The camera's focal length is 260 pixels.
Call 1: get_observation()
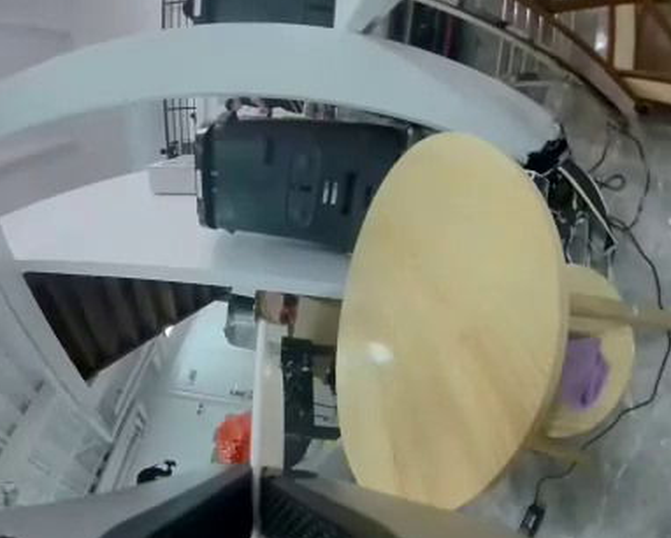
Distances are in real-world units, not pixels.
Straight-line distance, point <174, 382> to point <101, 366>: 147 cm.
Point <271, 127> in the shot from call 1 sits 107 cm from the camera.
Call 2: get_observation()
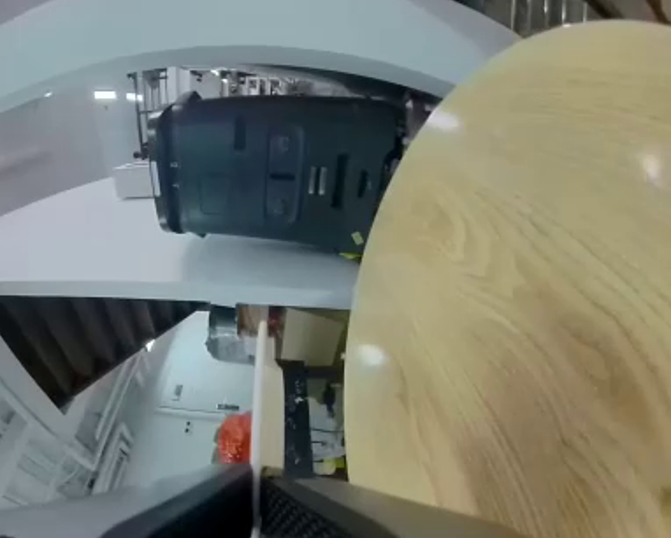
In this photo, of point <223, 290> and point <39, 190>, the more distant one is point <39, 190>.
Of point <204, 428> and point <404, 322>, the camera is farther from point <204, 428>.
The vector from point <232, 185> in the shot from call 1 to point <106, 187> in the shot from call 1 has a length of 223 cm.
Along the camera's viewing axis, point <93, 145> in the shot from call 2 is 402 cm out.
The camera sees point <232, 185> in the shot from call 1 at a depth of 111 cm.
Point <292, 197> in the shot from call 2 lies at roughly 97 cm from the camera.
